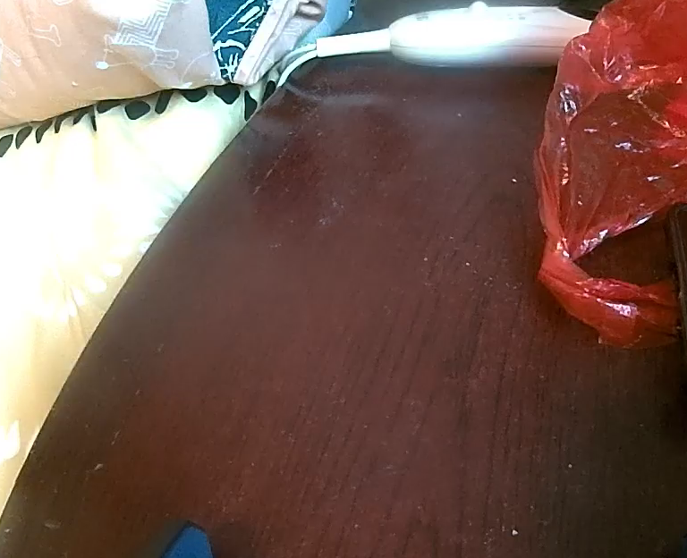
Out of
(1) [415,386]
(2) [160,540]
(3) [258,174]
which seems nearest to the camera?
(2) [160,540]

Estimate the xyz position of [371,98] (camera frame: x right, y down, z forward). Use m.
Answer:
(0.008, -0.065, 0.191)

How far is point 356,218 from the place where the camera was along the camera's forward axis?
0.492ft

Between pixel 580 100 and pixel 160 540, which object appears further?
pixel 580 100

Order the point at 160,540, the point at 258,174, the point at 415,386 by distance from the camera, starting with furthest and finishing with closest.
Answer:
1. the point at 258,174
2. the point at 415,386
3. the point at 160,540

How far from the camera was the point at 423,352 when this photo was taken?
0.12 m

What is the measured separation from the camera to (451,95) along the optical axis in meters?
0.19

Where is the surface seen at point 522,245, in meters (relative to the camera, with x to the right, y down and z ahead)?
(0.045, -0.009, 0.134)

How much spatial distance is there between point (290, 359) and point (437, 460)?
0.04 m

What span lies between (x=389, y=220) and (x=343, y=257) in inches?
0.67

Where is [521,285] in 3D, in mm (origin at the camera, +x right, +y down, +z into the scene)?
(42, 1, 126)

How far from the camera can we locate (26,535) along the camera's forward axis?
100mm

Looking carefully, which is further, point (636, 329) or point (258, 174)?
point (258, 174)

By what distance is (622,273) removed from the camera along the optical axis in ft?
0.41

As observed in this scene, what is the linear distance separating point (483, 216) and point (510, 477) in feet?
0.24

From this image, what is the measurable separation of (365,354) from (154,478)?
0.06m

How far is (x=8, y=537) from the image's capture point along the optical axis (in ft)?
0.33

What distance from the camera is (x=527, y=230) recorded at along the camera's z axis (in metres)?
0.14

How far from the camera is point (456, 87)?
189 millimetres

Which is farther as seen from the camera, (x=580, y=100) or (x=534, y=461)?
(x=580, y=100)

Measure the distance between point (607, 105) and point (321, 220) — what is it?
8.3cm

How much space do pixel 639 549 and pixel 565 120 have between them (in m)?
0.11

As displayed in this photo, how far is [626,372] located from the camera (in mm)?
104
